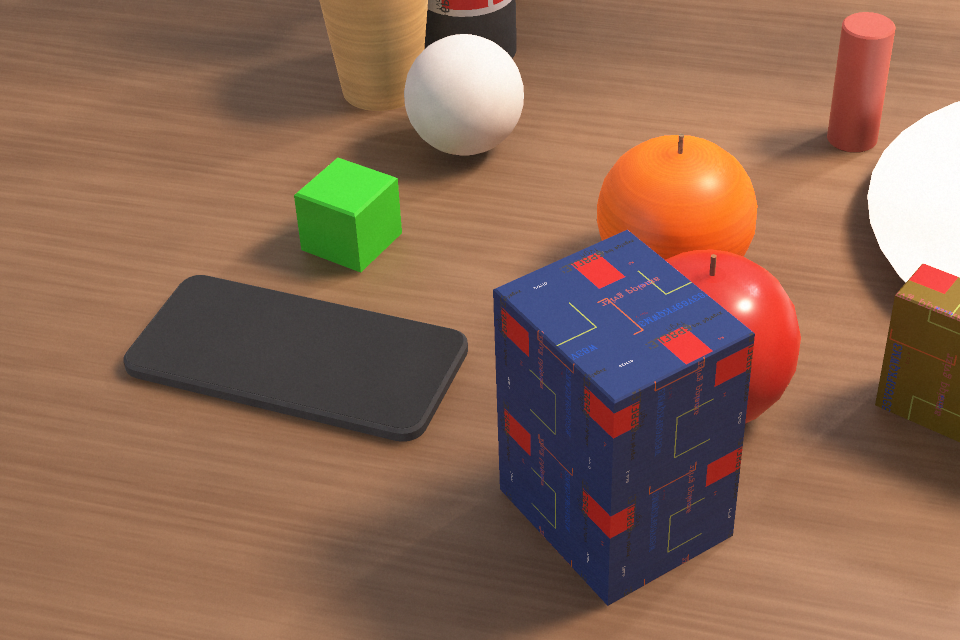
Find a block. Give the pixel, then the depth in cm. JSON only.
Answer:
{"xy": [348, 214], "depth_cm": 78.9}

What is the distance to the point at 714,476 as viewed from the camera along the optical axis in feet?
2.079

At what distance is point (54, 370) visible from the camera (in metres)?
0.763

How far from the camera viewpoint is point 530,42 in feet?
3.215

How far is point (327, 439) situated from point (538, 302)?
157 mm

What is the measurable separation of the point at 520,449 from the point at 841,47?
12.94 inches

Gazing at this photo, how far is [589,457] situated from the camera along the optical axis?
0.602 meters

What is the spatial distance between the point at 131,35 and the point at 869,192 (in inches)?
18.74

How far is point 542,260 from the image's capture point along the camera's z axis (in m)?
0.815

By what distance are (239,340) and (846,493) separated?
29.4 cm

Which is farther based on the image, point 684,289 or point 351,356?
point 351,356

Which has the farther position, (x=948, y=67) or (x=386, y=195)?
(x=948, y=67)

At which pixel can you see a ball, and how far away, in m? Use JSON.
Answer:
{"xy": [464, 94], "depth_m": 0.842}

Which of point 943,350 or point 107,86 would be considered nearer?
point 943,350

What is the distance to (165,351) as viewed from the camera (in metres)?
0.758

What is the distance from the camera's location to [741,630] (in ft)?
2.072

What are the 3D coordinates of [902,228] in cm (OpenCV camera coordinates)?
(21.6, -4.7, 80.4)

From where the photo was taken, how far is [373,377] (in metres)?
0.740

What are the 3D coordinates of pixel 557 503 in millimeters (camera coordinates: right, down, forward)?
(32, 75, 645)
